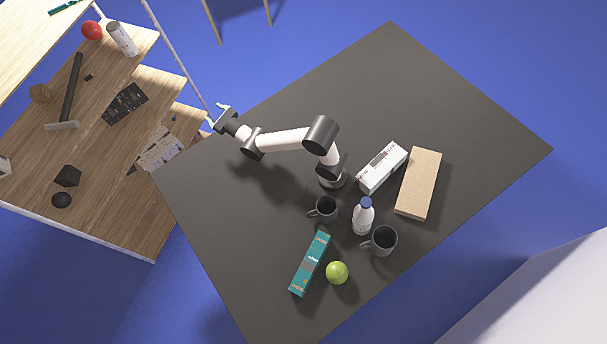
Is the mug at <325, 208> farther from the camera than the bottle at <363, 216>? True or false? -> True
What's nearer the camera in this picture, the box at <418, 183> or the spot at <63, 231>? Answer in a sentence. -> Comparing how far the box at <418, 183> and the spot at <63, 231> are from the camera, the nearer is the box at <418, 183>.
Depth check: which is nearer the camera, the spot at <172, 230> or the spot at <362, 229>? Answer in a sentence. -> Measured from the camera, the closer of the spot at <172, 230> and the spot at <362, 229> is the spot at <362, 229>.
Check whether the distance from the camera to the spot at <416, 217> is below 70cm. True or false? -> False
Can you tell me whether the spot at <187, 39> or the spot at <456, 236> is closer to the camera? Answer in a sentence. -> Out of the spot at <187, 39> and the spot at <456, 236>, closest to the camera is the spot at <456, 236>.
The spot at <416, 217> and the spot at <362, 229>: distance? Roughly is fine. Answer in a sentence. -> The vector from the spot at <416, 217> to the spot at <362, 229> has a length of 19cm.
Give the depth of the spot at <420, 190> relative to the camera. Roughly is fine. Tell me briefly. -> The depth of the spot at <420, 190> is 111cm.
Between the bottle at <363, 216> and the box at <418, 183>, how far is it? Roughly is fine. Answer in a sentence. -> The Euclidean distance from the box at <418, 183> to the bottle at <363, 216> measures 28cm.
